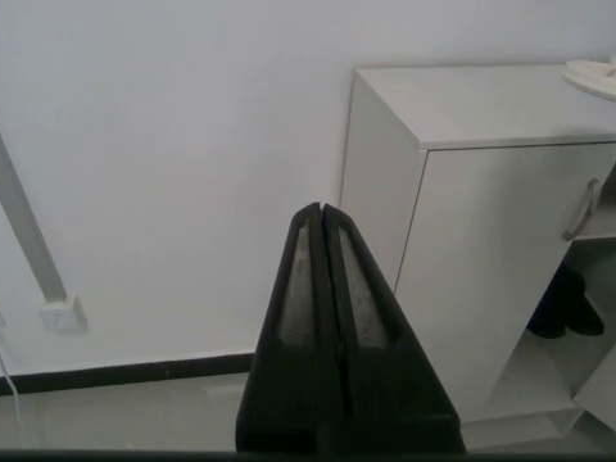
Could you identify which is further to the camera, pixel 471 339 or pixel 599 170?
pixel 471 339

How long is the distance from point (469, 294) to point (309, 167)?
0.314 metres

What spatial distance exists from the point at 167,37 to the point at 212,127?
13.6 centimetres

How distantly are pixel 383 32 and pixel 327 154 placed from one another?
0.196 meters

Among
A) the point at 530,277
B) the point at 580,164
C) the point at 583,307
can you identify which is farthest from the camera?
the point at 583,307

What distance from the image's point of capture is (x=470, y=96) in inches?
20.62

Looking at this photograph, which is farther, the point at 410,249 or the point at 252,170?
the point at 252,170

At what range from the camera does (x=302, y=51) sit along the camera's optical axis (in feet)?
1.927

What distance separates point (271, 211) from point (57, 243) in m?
0.374

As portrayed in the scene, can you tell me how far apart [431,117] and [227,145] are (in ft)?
1.044

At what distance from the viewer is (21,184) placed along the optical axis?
62.3 cm

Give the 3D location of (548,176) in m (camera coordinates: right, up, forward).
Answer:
(0.269, 0.061, 0.481)

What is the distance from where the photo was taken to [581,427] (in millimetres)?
948

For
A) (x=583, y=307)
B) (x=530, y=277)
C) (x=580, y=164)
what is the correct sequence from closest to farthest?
(x=580, y=164)
(x=530, y=277)
(x=583, y=307)

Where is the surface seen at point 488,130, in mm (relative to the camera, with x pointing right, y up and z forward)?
(188, 105, 447)

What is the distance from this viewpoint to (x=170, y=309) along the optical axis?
0.841 metres

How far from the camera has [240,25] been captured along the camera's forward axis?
1.807 feet

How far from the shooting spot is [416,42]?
61.1 cm

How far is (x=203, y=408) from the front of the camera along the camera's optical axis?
0.915m

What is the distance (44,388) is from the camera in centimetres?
89.7

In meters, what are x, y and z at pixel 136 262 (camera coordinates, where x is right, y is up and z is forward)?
(-0.316, -0.058, 0.752)

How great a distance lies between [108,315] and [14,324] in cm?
17.9

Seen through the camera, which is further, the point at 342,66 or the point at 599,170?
the point at 342,66
